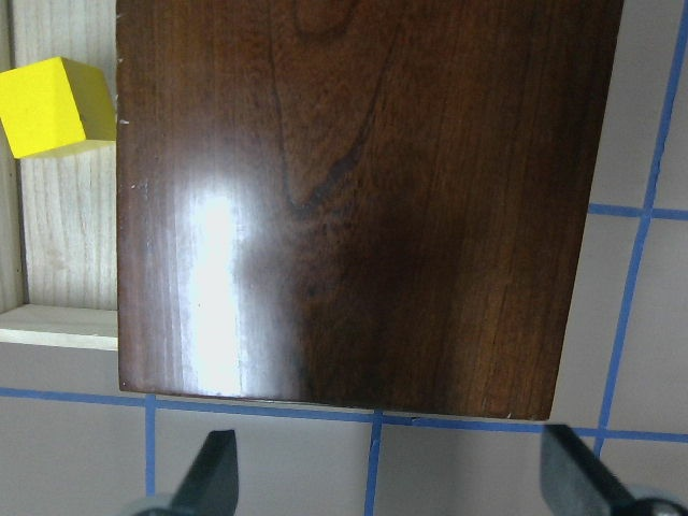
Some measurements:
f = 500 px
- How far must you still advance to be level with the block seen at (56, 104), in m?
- around 0.157 m
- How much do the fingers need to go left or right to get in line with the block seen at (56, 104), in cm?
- left: 19.0 cm
